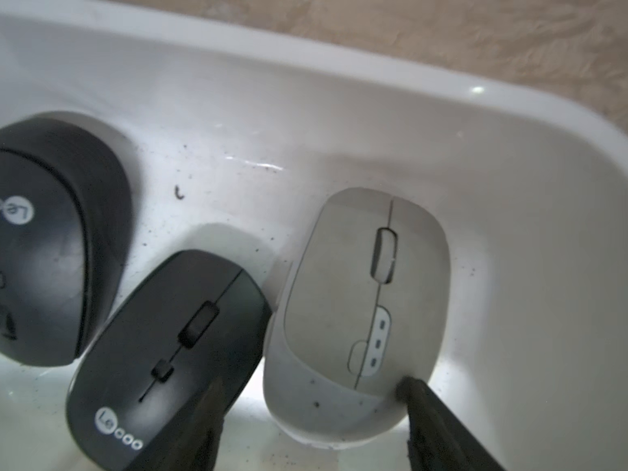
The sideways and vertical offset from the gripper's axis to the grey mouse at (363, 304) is 1.6 cm right and 2.9 cm up.
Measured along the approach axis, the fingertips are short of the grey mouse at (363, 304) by 1.2 cm.
